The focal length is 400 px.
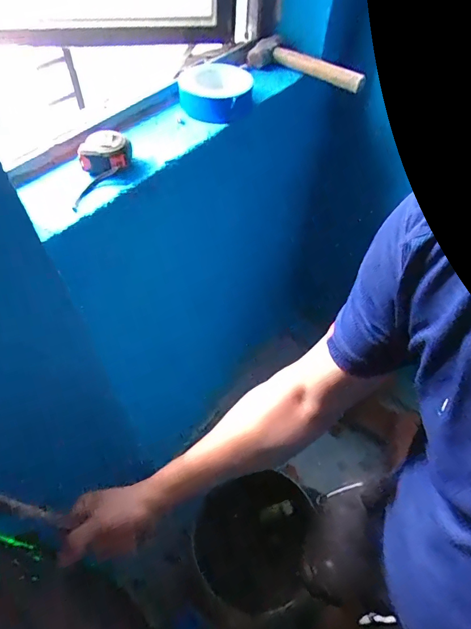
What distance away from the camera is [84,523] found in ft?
1.432

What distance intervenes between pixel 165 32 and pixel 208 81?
0.146m

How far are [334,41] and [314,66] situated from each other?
6.4cm

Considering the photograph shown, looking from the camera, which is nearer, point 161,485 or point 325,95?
point 161,485

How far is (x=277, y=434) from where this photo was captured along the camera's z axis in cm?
47.9

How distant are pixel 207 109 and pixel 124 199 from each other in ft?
0.838

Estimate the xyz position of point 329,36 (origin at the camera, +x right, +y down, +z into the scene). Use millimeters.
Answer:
(197, -579, 827)

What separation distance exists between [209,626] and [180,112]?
117.3 centimetres

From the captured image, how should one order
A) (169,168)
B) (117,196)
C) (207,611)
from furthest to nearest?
(207,611)
(169,168)
(117,196)

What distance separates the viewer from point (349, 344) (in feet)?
1.266

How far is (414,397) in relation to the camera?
349 mm

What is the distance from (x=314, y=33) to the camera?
829 millimetres

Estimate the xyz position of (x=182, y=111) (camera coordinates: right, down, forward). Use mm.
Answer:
(-93, -358, 703)

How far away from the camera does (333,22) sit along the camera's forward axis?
818mm

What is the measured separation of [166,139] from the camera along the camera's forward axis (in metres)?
0.669

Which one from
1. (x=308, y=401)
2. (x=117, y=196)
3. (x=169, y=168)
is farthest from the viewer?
(x=169, y=168)

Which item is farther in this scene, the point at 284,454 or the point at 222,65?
the point at 222,65

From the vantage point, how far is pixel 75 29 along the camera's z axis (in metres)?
0.772

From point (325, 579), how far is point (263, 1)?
3.844 ft

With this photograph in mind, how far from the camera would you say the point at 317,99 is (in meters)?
0.887

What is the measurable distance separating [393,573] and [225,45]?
99.6 cm

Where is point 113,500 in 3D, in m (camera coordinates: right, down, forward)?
(-0.137, 0.209, 0.453)

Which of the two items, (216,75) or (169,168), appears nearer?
(169,168)
